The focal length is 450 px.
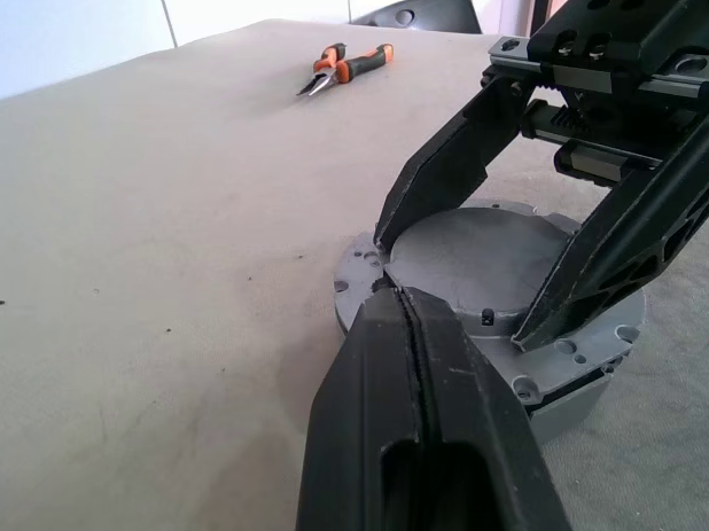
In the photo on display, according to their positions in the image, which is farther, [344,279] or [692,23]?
[344,279]

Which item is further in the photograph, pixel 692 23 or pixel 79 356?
pixel 79 356

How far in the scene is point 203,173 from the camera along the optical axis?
1.003ft

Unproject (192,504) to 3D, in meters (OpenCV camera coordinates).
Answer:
(-0.047, 0.069, 0.130)

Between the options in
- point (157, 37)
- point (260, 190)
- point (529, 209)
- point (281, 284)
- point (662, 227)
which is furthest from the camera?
point (157, 37)

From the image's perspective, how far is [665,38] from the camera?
11.3cm

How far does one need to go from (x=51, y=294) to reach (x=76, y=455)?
99mm

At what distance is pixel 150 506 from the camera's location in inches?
5.15

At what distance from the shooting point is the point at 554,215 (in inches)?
6.50

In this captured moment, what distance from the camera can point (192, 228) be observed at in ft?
0.823

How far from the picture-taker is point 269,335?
0.183m

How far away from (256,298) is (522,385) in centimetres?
12.0

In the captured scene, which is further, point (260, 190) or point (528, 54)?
point (260, 190)

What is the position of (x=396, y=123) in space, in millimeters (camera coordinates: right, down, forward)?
(33, -111, 352)

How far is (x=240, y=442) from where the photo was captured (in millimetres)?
145

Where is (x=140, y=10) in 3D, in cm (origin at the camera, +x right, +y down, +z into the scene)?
(-27.1, -32.4, 56.7)

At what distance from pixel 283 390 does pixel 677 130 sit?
146 millimetres

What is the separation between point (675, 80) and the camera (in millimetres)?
114

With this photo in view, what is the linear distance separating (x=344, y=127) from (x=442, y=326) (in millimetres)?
300

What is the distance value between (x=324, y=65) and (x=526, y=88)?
0.327m

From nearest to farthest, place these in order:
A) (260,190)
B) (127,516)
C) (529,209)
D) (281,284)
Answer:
(127,516) → (529,209) → (281,284) → (260,190)

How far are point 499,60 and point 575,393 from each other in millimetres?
110

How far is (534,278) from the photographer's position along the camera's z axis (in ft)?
0.450
